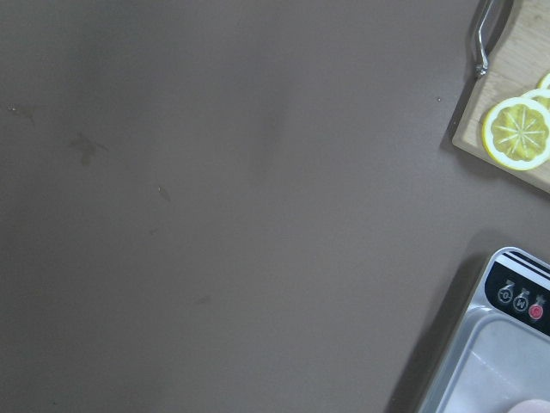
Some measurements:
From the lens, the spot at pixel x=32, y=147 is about 0.304 m away.
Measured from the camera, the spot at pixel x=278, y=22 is 0.325 m away.
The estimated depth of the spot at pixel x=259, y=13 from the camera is 0.323 m.
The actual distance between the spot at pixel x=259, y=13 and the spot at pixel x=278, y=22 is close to 0.018 m.
